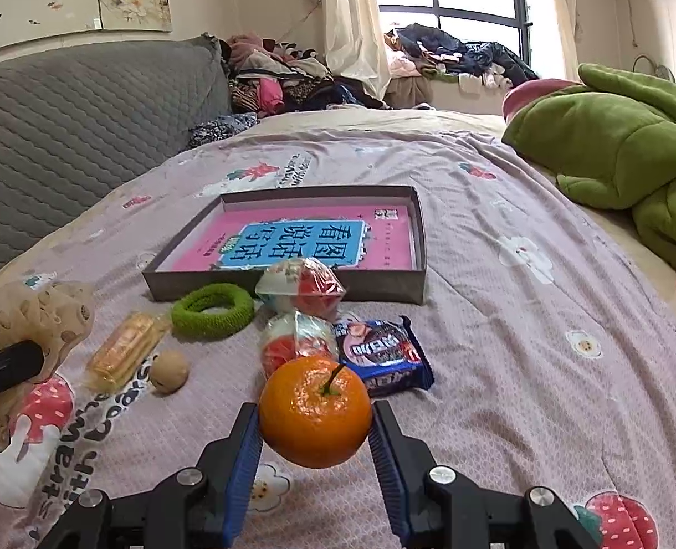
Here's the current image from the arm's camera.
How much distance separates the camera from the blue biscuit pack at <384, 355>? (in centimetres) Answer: 21.7 centimetres
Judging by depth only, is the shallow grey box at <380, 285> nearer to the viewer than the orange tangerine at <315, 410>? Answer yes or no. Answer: no
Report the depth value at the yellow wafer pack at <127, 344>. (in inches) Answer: 9.6 inches
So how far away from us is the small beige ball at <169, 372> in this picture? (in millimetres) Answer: 215 millimetres
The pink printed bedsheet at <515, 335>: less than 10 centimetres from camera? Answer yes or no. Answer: no
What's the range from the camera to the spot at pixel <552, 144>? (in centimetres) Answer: 60.4 centimetres
